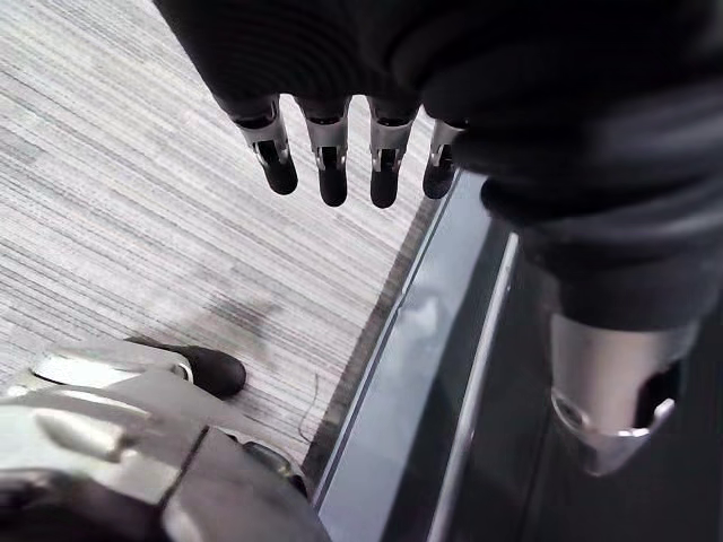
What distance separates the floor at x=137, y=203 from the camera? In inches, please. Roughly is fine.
22 in, roughly.
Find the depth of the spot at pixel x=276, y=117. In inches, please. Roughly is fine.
Roughly 5 in from the viewpoint.
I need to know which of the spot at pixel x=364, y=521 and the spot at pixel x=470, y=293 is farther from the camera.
The spot at pixel x=470, y=293 is more distant.
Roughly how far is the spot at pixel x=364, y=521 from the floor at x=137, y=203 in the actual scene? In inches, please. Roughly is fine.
Just about 23 in.
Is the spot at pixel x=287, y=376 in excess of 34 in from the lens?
no
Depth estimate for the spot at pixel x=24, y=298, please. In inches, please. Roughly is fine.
Maybe 19 in.
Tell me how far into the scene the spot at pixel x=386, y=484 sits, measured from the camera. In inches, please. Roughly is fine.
19 in, roughly.
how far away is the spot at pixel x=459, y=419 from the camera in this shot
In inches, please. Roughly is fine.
21 in.
